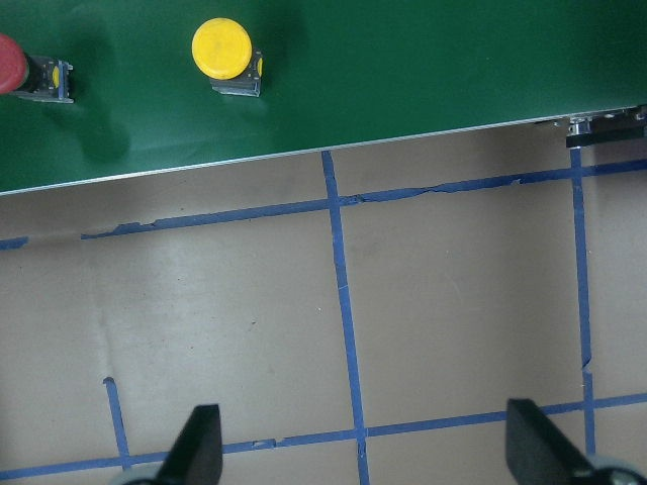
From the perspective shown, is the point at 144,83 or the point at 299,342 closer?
the point at 144,83

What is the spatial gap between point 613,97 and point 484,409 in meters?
0.32

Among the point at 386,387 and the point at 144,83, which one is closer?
the point at 144,83

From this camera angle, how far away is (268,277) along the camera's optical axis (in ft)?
1.52

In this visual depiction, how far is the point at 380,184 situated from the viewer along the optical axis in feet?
1.49

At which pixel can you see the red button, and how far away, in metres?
(7, 63), 0.312 metres

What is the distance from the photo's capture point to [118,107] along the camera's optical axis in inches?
14.60

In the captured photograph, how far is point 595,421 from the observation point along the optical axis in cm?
48.7

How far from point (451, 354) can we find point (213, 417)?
38.0cm

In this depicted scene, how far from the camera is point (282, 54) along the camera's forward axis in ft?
1.21

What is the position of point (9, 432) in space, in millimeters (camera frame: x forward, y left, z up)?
(482, 327, -197)

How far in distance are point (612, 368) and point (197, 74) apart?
0.48 m

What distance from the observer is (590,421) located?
48.6 cm

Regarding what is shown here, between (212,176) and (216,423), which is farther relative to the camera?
(212,176)

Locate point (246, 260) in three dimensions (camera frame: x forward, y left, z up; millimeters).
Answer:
(462, 78, -17)

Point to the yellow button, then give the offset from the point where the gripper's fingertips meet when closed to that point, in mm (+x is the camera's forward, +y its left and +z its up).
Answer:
(222,49), offset (164, 83, 191)

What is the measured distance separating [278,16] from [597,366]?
0.45 m

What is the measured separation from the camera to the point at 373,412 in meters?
0.48

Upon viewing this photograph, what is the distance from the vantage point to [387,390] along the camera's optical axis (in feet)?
1.58
